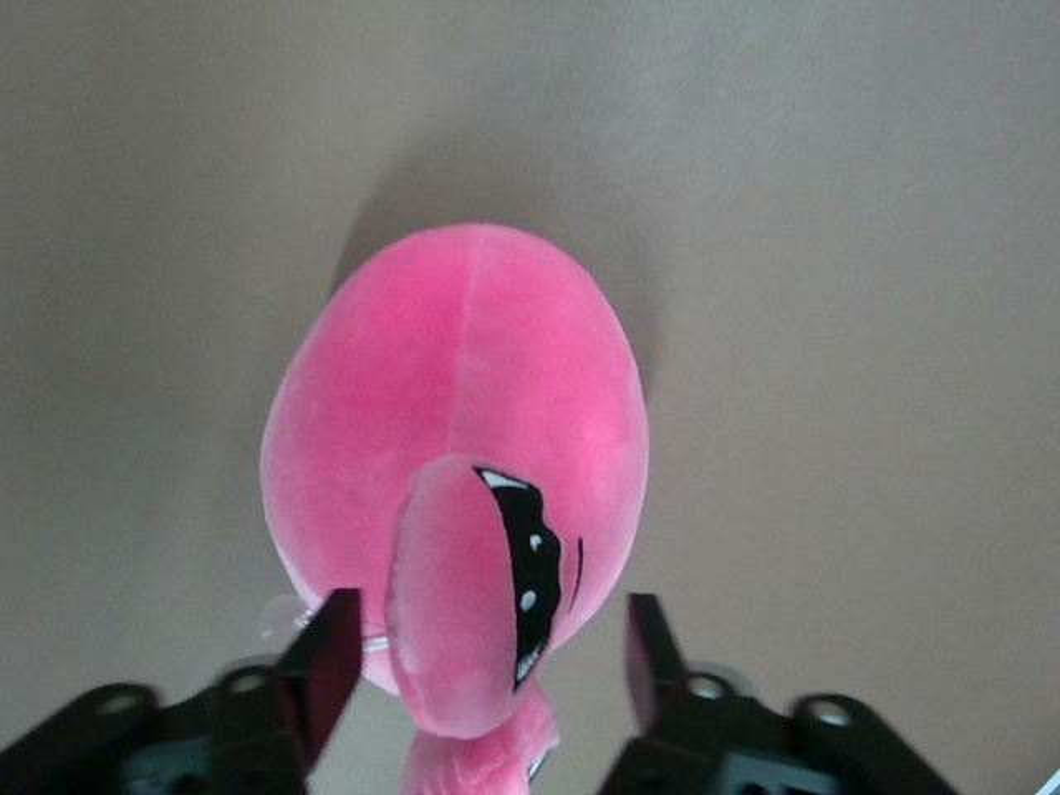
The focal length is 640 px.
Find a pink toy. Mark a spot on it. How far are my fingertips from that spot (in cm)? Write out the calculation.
Where the fingertips would meet: pixel (494, 647), depth ≈ 16.4 cm
Pink toy: pixel (454, 451), depth ≈ 16.7 cm
Forward = object depth − fingertip depth = 16.7 − 16.4 = 0.3 cm
Right of the fingertips ≈ -1.1 cm
Down from the fingertips ≈ -5.0 cm
Straight-line distance = √(forward² + right² + down²) = √(0.3² + (-1.1)² + (-5.0)²) = 5.1 cm
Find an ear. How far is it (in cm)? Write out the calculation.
Location: (469, 628)
Edges: (453, 735), (491, 468)
Size in pixels = √((491 − 453)² + (735 − 468)²) = 270 px
Actual size ≈ 5.9 cm
Distance = focal length × actual size / size in pixels = 640 × 5.9 / 270 = 14.0 cm
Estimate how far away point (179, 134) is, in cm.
26.1
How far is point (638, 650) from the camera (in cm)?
14.1
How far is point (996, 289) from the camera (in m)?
0.276
